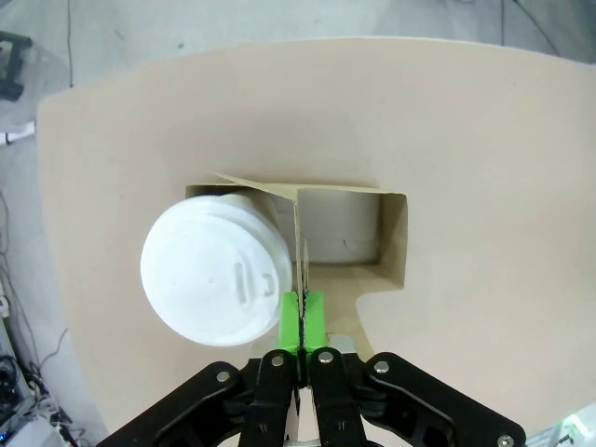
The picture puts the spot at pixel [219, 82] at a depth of 0.334 m.
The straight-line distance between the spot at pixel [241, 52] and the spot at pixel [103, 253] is 0.283 m.
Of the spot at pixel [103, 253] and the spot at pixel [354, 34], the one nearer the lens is the spot at pixel [103, 253].
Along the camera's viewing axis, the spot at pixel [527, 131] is 0.339 m out.
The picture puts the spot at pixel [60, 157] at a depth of 0.344 m.
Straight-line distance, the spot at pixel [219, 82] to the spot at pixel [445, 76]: 0.253 m.
